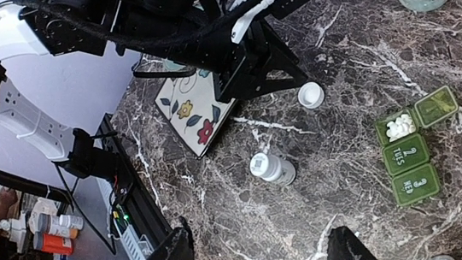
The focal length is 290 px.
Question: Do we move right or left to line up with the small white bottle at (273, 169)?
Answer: right

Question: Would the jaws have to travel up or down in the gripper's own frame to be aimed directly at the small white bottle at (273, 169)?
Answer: down

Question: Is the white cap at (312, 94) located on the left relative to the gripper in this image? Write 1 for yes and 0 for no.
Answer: 0

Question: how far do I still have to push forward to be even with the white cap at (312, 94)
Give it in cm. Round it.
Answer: approx. 25 cm

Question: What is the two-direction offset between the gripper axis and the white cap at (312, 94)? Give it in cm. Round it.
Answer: right: 6 cm, then down: 6 cm

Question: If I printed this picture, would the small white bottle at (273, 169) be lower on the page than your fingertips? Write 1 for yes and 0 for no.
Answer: 0

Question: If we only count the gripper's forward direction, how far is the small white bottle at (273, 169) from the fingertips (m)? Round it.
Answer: approx. 0.17 m

